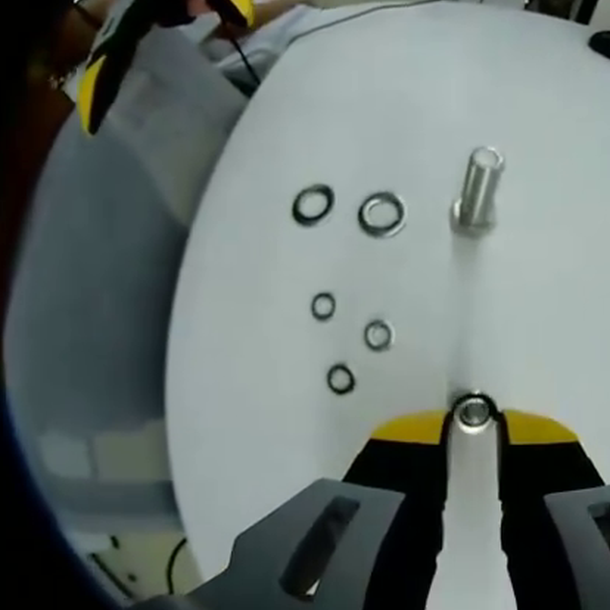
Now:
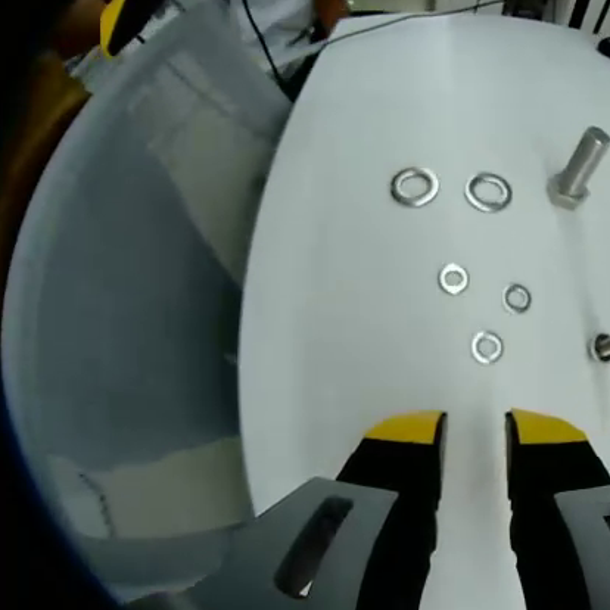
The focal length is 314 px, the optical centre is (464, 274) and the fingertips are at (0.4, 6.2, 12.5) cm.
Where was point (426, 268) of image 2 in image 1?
[302, 293]
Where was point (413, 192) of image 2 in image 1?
[312, 210]
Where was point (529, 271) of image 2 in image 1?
[401, 306]
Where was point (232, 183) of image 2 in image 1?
[189, 173]
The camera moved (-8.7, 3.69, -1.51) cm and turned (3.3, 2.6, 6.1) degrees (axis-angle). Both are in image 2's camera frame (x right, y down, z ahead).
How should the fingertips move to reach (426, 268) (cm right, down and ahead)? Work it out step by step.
Match in image 1: (302, 293)
Lens distortion: too large to triangulate
Depth by eye: about 19.6 cm
Right of the camera = (x - centre x) * depth / focal length = (426 - 464) * 19.6 / 314 = -2.4 cm
Down from the camera = (y - centre y) * depth / focal length = (268 - 274) * 19.6 / 314 = -0.4 cm
Offset = (right, down, depth) - fingertips = (-2.4, -0.4, 19.6) - (0.4, 6.2, 12.5) = (-2.8, -6.6, 7.1) cm
Between the fingers? no
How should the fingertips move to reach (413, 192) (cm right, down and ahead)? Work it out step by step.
Match in image 1: (312, 210)
Lens distortion: too large to triangulate
Depth by eye: about 21.9 cm
Right of the camera: about -3.7 cm
Down from the camera: about -6.0 cm
Offset = (right, down, depth) - fingertips = (-3.7, -6.0, 21.9) - (0.4, 6.2, 12.5) = (-4.1, -12.2, 9.4) cm
Between the fingers? no
